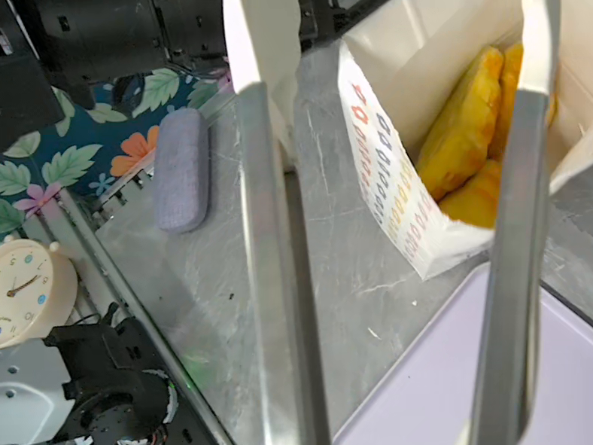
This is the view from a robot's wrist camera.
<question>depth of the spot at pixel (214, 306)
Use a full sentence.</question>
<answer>From where the picture was taken, the spot at pixel (214, 306) is about 0.603 metres away.</answer>
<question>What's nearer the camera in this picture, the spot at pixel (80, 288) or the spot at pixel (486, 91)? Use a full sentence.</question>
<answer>Of the spot at pixel (80, 288) and the spot at pixel (486, 91), the one in front from the camera's view is the spot at pixel (486, 91).</answer>
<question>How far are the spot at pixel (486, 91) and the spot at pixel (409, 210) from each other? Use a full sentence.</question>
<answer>Measured point to point, the spot at pixel (486, 91) and the spot at pixel (409, 210) are 0.109 metres apart.</answer>
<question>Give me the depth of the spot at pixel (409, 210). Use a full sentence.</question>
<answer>The spot at pixel (409, 210) appears at a camera distance of 0.355 metres.</answer>
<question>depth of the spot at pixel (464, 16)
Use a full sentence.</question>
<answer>Along the camera's viewing axis, the spot at pixel (464, 16) is 0.347 metres out.</answer>
